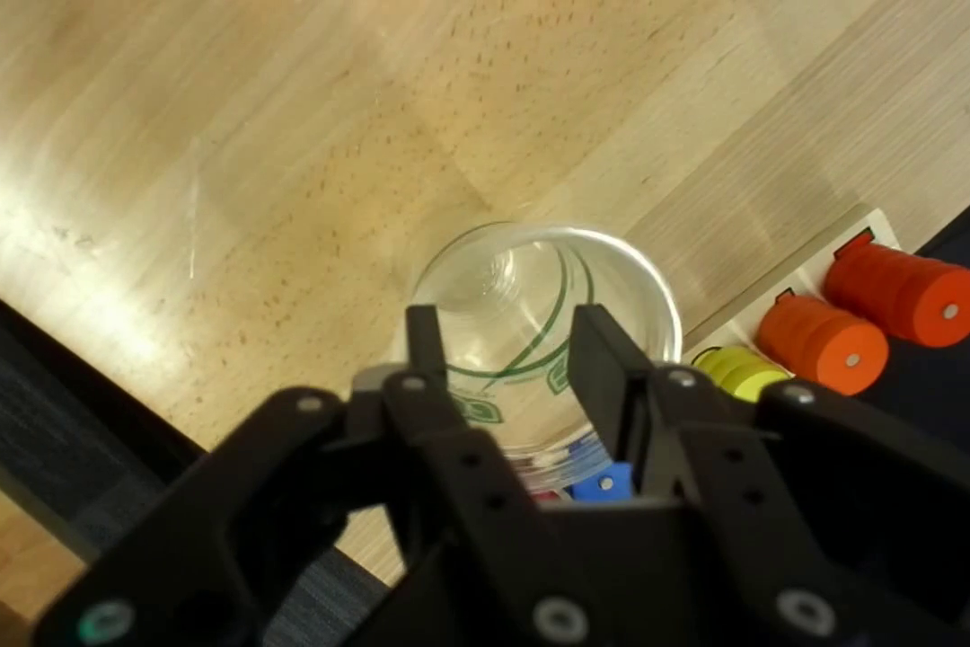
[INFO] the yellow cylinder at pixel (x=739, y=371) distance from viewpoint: 31.3 cm.
